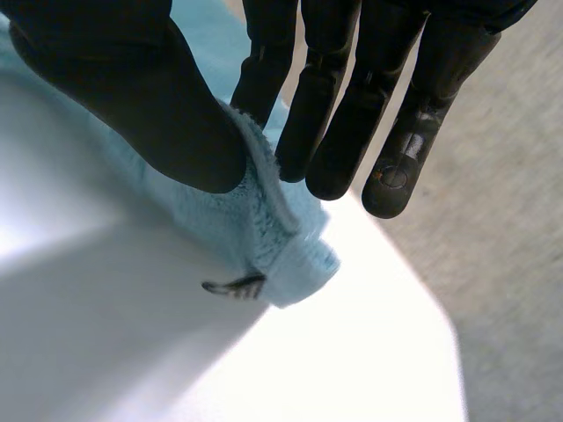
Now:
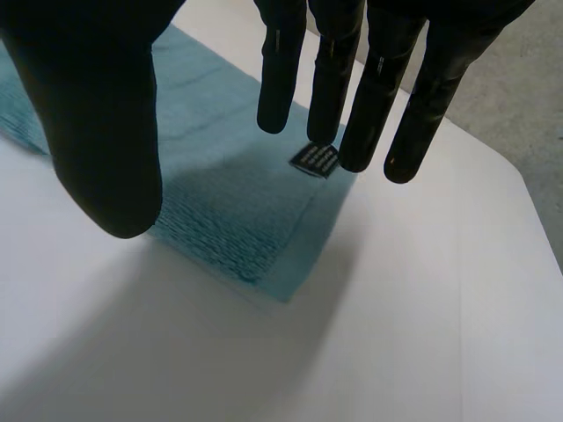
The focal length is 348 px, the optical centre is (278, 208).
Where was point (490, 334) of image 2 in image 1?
out of view
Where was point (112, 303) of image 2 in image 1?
out of view
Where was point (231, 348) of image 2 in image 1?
out of view
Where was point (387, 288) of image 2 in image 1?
out of view
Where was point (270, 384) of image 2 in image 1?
out of view
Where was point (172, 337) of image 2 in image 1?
out of view
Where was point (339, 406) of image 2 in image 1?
out of view
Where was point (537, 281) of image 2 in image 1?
out of view
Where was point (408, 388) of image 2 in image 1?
out of view
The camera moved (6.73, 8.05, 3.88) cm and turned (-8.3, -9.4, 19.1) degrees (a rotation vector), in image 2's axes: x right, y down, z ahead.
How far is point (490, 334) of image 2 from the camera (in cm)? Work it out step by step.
Same point in image 1: out of view, so can't triangulate
Depth ~ 21.9 cm
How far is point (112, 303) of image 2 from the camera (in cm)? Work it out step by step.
Same point in image 1: out of view, so can't triangulate
Depth ~ 13.4 cm
